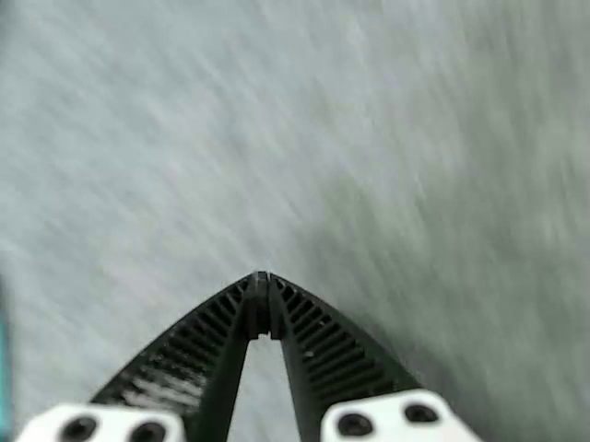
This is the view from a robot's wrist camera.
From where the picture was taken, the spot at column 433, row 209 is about 140 millimeters away.
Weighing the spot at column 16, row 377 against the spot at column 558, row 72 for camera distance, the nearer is the spot at column 558, row 72.
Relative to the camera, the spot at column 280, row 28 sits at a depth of 167 millimeters.
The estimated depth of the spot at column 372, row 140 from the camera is 150 millimeters.
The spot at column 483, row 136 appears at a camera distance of 140 millimeters.
